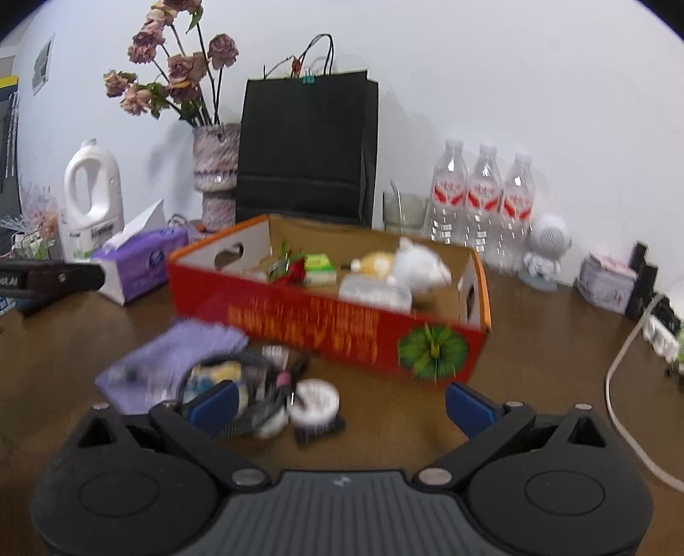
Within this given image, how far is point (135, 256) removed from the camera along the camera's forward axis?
352mm

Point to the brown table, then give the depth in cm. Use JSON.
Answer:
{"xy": [535, 334], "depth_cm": 36.1}

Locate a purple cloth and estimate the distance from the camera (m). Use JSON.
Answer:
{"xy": [171, 359], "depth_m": 0.268}

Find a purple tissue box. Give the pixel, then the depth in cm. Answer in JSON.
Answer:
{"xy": [137, 265], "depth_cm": 36.0}

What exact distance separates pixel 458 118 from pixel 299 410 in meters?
0.56

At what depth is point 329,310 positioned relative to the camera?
0.26 m

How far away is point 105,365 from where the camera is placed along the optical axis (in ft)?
0.84

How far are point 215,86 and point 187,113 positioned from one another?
8.5 centimetres

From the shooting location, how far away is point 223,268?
0.42m

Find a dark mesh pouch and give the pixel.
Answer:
[252,385]

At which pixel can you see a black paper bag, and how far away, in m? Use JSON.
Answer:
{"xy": [306, 150], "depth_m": 0.505}

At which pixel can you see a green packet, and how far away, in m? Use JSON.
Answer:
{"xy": [319, 263], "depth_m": 0.453}

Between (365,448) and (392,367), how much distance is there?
0.08 m

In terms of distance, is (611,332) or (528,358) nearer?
(528,358)

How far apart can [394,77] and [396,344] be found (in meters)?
0.53

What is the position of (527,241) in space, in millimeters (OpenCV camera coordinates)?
(334, -123, 502)

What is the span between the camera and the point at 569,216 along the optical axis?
0.48 metres

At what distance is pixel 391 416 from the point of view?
0.24 metres

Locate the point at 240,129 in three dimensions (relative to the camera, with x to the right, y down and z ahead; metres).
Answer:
(-0.197, -0.343, 0.518)

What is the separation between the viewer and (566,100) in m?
0.38

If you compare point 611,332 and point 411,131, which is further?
point 411,131

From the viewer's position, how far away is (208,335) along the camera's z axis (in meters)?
0.30

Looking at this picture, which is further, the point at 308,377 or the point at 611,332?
the point at 611,332
